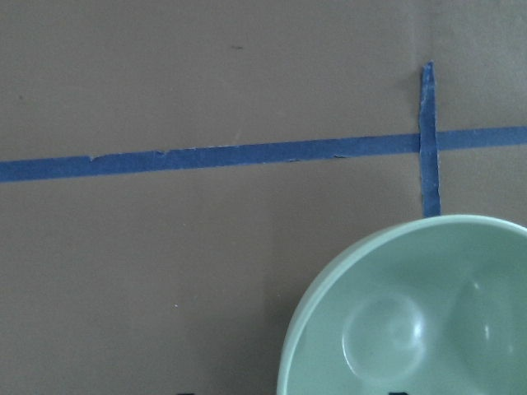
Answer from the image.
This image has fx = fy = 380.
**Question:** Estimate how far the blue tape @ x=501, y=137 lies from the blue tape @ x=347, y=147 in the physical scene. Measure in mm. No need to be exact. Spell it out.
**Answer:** Seventy-nine millimetres.

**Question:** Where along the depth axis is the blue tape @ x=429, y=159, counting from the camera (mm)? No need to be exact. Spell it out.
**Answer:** One hundred ninety millimetres.

